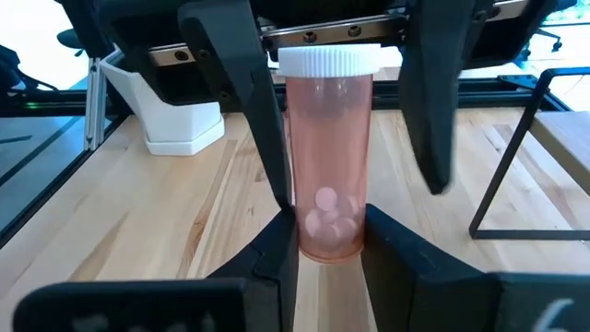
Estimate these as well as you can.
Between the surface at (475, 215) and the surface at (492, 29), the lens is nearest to the surface at (492, 29).
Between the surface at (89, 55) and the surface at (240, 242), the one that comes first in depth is the surface at (240, 242).
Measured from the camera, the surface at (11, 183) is 42.3 centimeters away.
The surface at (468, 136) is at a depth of 45.4 centimeters.
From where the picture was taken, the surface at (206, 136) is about 45.4 centimeters away.
